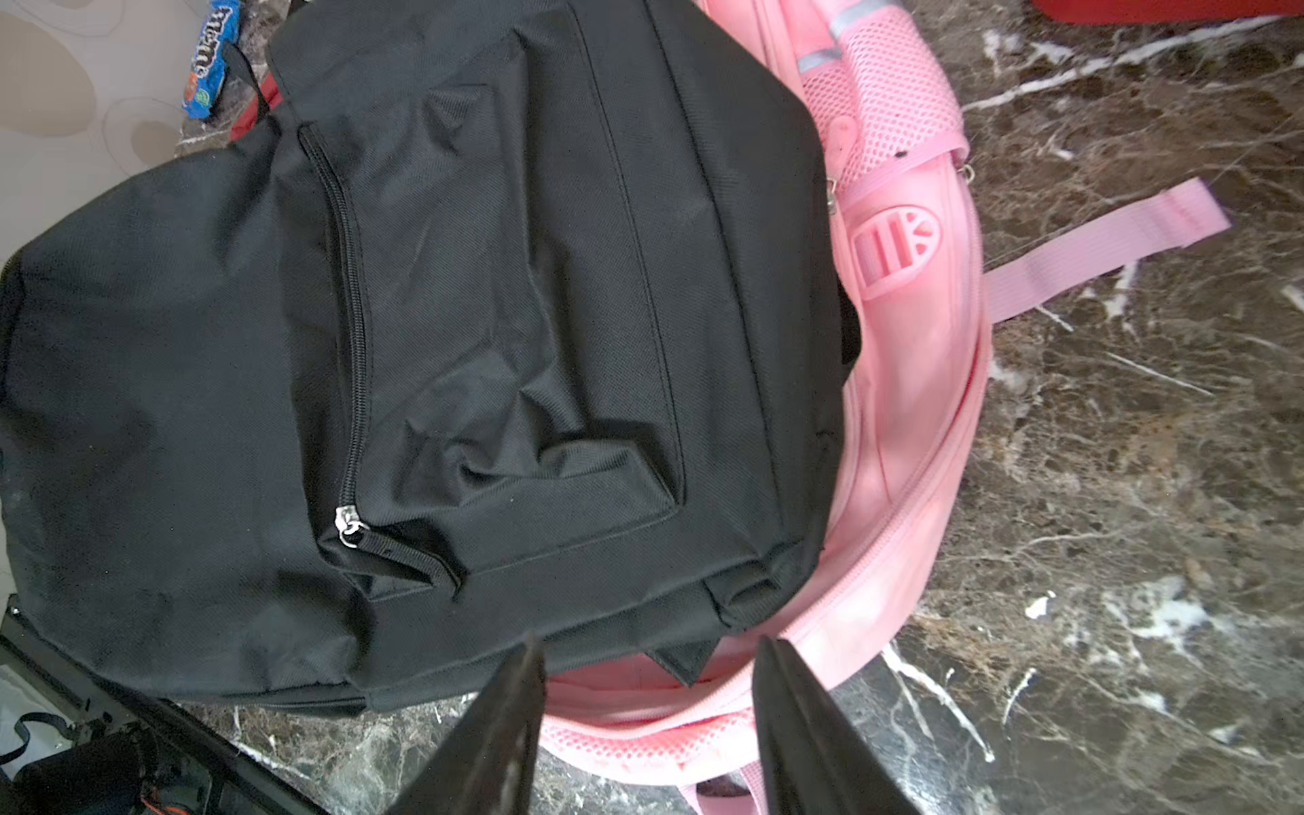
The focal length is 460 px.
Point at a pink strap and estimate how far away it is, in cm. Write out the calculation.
Location: (1175, 219)
Opposite edges: (1090, 221), (1110, 270)
Apparent span = √((1110 - 1090)² + (270 - 221)²) = 53 px
Real span ≈ 2.5 cm
Depth = focal length × real span / apparent span = 460 × 2.5 / 53 = 21.7 cm
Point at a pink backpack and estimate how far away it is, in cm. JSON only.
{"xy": [636, 728], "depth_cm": 19.5}
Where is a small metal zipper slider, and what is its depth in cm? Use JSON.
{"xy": [350, 524], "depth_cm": 20.8}
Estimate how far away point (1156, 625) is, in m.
0.200
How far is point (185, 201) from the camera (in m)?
0.260
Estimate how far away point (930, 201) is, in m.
0.208
